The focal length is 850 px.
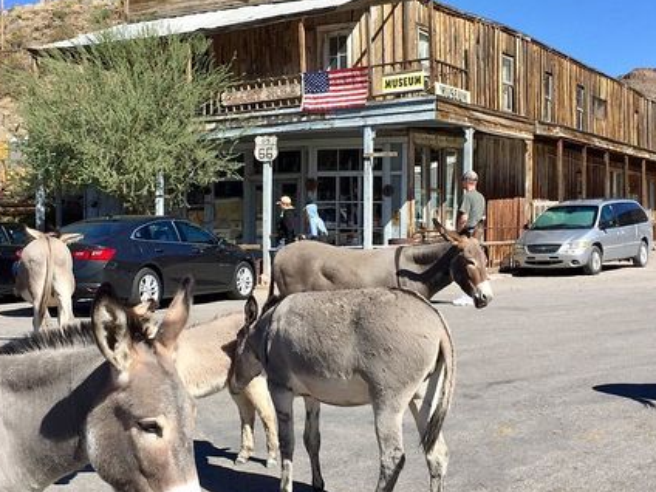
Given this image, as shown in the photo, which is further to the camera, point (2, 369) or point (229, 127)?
point (229, 127)

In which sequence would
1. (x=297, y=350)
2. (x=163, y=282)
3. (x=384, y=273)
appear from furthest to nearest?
1. (x=163, y=282)
2. (x=384, y=273)
3. (x=297, y=350)

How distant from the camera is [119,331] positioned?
8.28ft

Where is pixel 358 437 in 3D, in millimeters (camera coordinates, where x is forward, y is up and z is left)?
(7141, -1604, -253)

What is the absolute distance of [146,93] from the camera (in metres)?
23.4

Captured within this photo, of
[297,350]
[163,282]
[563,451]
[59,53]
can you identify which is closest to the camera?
[297,350]

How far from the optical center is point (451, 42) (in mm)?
27347

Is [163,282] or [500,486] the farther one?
[163,282]

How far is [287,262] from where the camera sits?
8.94 meters

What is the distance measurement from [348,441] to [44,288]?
4.11 meters

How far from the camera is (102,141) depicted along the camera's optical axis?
75.6 feet

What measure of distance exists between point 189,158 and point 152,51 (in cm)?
353

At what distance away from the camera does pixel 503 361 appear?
10235mm

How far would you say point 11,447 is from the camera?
2743mm

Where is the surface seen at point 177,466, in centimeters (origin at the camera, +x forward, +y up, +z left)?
(251, -65, 45)

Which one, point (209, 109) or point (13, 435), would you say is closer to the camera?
point (13, 435)

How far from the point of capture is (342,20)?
26.6 metres

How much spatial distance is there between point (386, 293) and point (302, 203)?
22.4 m

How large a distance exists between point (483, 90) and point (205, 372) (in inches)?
969

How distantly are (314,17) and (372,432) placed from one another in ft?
67.0

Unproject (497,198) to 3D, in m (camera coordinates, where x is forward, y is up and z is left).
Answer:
(29.36, 1.63, -5.84)

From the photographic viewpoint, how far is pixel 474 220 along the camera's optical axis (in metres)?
10.5

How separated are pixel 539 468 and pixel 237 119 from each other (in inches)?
792
